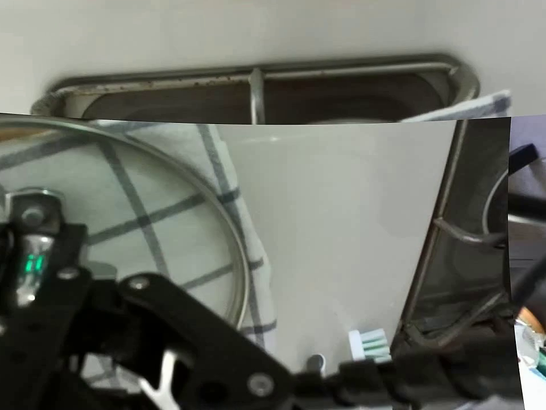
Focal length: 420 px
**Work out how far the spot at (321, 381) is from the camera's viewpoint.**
3 in

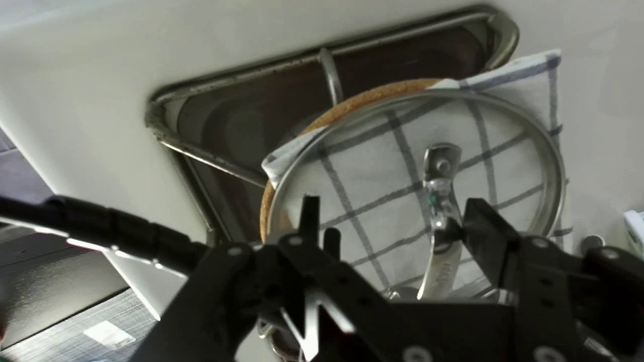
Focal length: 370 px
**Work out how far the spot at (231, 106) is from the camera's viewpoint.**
9 in

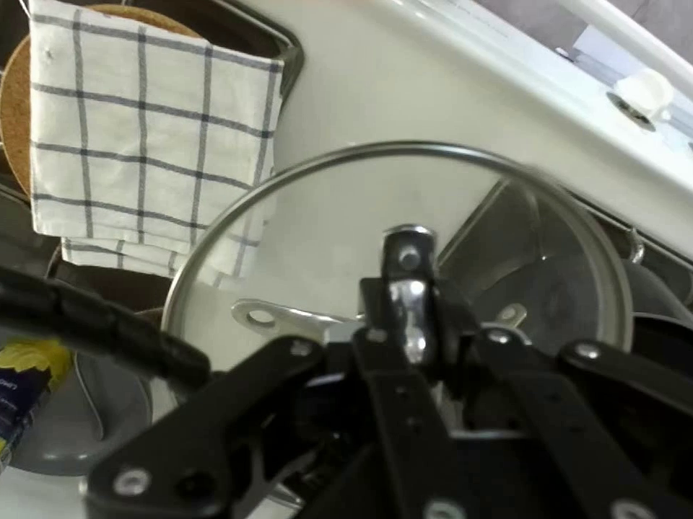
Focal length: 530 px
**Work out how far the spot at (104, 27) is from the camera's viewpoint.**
12 in

